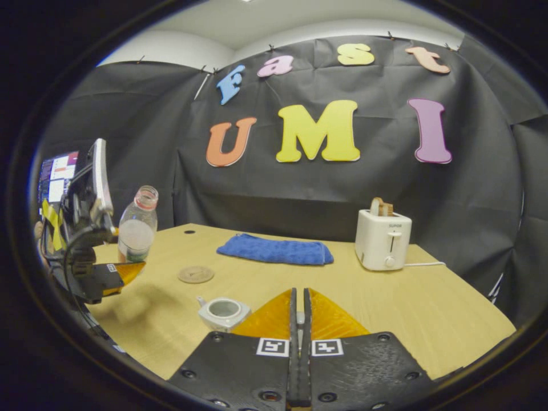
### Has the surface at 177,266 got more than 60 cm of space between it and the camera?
No

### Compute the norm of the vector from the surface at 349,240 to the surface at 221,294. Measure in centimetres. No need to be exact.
52

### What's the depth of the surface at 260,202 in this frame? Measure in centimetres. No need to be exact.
81

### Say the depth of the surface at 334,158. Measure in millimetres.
654

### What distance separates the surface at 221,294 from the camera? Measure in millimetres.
324

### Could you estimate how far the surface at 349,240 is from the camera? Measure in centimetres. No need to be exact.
65

